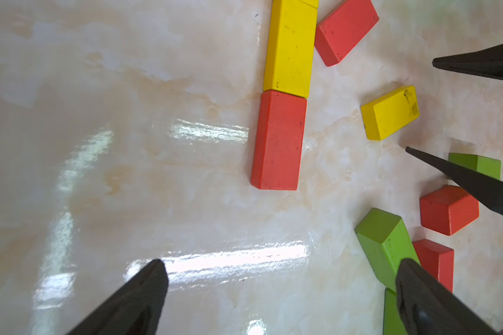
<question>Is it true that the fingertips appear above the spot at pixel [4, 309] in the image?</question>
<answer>yes</answer>
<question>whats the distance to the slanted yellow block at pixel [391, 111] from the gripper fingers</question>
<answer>0.163m</answer>
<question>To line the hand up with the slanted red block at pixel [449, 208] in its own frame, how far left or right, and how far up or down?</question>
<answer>right: 0.158m; down: 0.078m</answer>
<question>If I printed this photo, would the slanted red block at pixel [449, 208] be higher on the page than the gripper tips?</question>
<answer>yes</answer>
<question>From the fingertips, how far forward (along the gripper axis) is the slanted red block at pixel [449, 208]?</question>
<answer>0.115m</answer>
